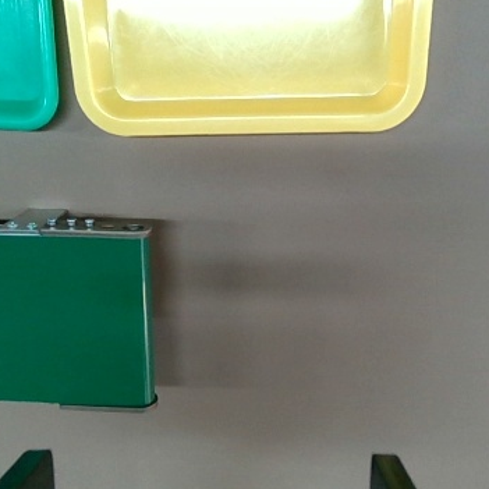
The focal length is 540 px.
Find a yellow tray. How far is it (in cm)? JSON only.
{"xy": [201, 32], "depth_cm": 41.6}
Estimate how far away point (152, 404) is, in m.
0.463
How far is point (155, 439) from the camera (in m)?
0.555
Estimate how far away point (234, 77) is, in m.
0.427
